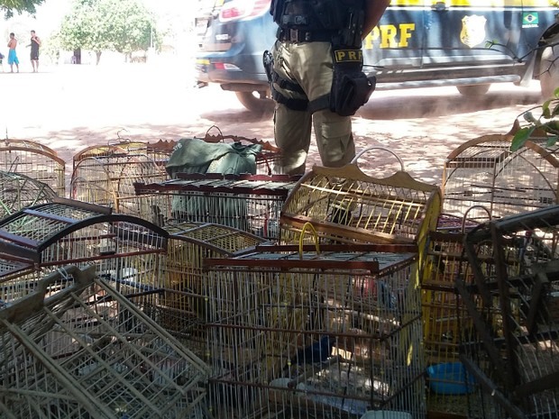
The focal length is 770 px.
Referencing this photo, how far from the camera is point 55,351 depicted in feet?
9.35

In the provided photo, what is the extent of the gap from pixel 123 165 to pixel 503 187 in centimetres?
256

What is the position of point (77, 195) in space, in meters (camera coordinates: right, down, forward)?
(-1.42, -0.10, 5.46)

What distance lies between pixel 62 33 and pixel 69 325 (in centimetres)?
3862

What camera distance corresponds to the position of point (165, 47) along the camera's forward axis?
151ft

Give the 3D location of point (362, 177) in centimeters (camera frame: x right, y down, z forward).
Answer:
(39, -15, 367)

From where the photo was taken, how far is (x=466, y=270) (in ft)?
9.88

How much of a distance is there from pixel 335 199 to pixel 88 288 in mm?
1314

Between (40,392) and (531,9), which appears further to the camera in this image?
(531,9)

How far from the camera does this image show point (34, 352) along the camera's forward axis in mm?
2088

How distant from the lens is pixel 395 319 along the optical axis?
2877 millimetres

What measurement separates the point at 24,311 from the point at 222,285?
100 cm

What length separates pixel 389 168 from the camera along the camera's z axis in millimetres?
8016

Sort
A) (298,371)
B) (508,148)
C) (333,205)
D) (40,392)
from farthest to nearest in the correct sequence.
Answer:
(508,148)
(333,205)
(298,371)
(40,392)

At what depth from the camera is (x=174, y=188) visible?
4234mm

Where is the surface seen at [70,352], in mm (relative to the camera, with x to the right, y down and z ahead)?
(-737, 506, 2732)

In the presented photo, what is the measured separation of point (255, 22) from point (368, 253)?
25.4ft

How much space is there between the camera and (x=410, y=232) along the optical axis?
352 cm

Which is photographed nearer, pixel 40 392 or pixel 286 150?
pixel 40 392

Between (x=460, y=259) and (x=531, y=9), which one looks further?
(x=531, y=9)

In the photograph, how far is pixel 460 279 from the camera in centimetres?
273

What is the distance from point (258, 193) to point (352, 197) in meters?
0.57

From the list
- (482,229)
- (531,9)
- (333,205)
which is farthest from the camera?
(531,9)
